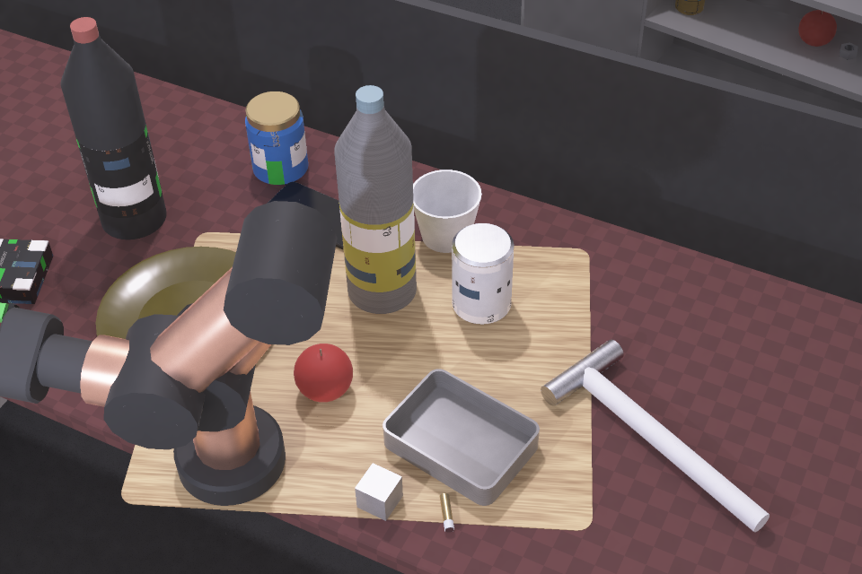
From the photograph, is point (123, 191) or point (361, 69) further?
point (361, 69)

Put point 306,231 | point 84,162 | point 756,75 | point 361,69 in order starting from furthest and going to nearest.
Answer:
1. point 756,75
2. point 361,69
3. point 84,162
4. point 306,231

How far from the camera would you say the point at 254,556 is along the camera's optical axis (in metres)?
2.338

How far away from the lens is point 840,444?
55.19 inches

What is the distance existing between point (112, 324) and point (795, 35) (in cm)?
164.4

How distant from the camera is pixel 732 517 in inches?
52.72

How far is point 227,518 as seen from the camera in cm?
239.6

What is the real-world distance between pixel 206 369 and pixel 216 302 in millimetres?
72

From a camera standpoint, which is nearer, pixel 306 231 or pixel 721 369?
pixel 306 231

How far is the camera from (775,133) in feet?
5.294

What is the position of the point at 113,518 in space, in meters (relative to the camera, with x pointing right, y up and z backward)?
(-0.615, -0.450, -2.400)

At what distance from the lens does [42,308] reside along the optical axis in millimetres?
1564

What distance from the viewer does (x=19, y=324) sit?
4.049 ft

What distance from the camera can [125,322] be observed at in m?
1.532

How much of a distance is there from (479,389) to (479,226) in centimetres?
20.4

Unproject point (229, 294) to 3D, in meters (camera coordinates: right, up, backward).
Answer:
(-0.181, -0.007, -1.115)

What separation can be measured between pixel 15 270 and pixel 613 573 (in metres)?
0.832
